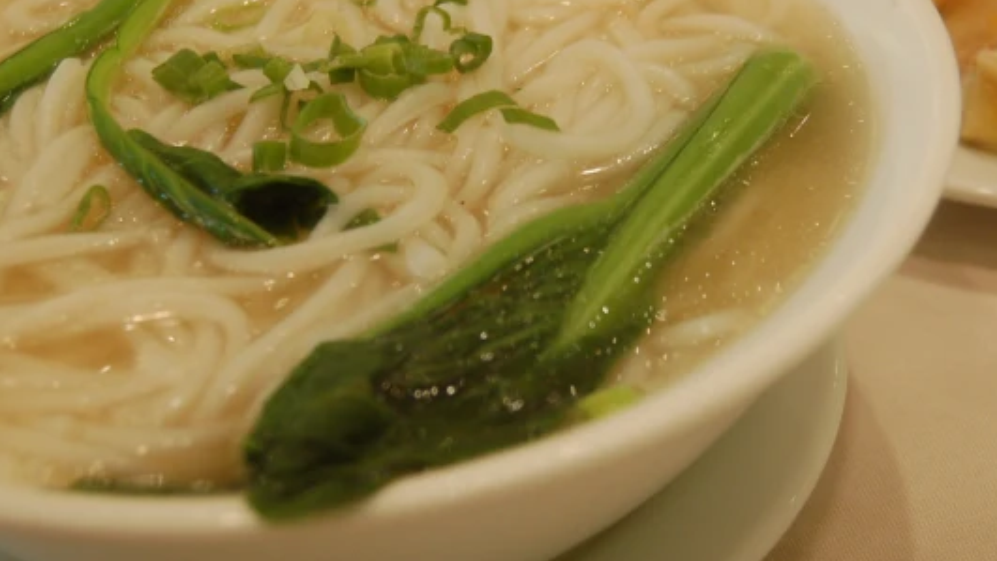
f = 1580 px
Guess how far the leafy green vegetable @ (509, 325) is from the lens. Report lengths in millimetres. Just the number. 263
